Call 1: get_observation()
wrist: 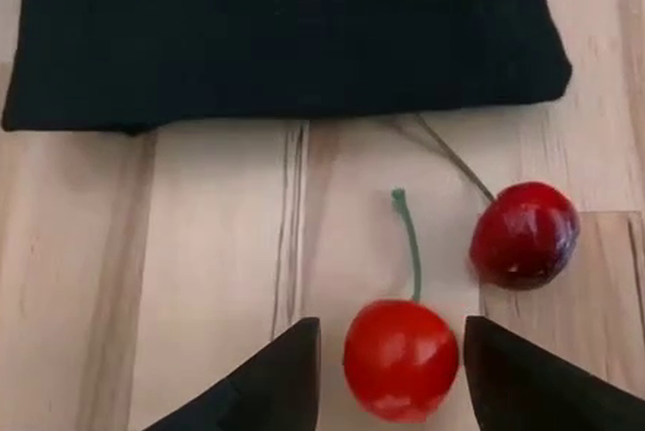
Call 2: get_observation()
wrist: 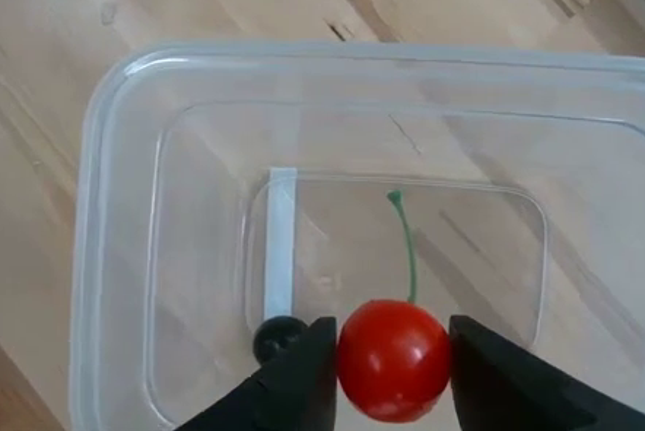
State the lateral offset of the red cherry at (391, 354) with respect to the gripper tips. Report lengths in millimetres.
3 millimeters left
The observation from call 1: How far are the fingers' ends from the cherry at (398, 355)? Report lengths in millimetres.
about 11 millimeters
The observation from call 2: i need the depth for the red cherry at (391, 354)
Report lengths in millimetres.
about 93 millimeters
